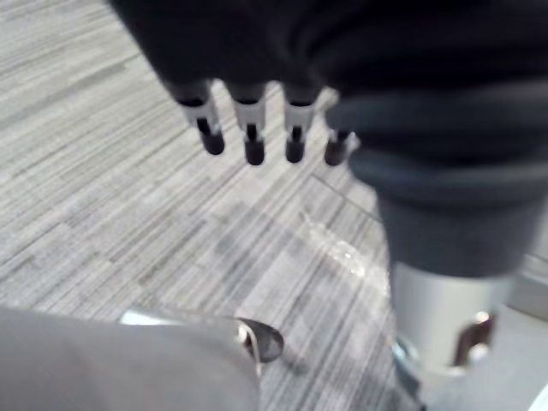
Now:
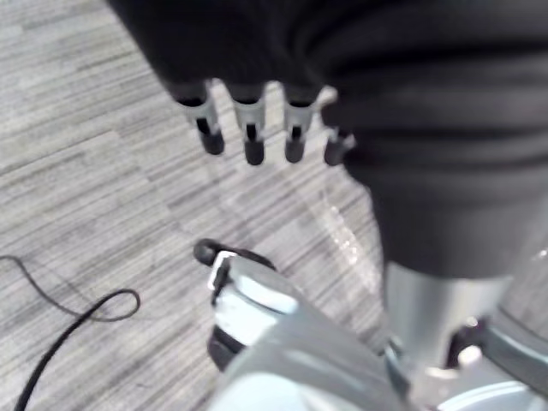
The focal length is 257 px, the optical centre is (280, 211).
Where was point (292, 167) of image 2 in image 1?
[262, 199]
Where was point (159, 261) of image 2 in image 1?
hidden
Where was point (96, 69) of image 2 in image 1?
[33, 169]
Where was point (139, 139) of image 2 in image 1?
[92, 223]
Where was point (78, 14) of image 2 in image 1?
[7, 126]
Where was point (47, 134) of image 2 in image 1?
out of view
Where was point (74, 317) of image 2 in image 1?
out of view
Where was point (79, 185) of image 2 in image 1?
[32, 292]
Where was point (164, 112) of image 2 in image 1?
[114, 188]
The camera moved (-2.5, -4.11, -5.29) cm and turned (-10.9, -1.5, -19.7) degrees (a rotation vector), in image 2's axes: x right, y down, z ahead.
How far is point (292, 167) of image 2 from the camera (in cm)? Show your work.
In image 1: (262, 199)
Lens distortion: small
Without the rotation = (262, 199) rotated by (10.9, 1.5, 19.7) degrees = (282, 146)
Parallax in y = 146 - 167 = -21 px
Pixels from centre = 146 - 211 = -65 px
Depth = (focal length * move down - pixels from centre * move ahead) / parallax = (257 * (-4.11) - (-65) * (-5.29)) / (-21) = (-1056.27 - 343.85) / (-21) = -1400.12 / (-21) = 66.7 cm
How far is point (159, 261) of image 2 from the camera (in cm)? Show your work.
In image 1: hidden, so can't triangulate
Depth by eye: about 51.2 cm
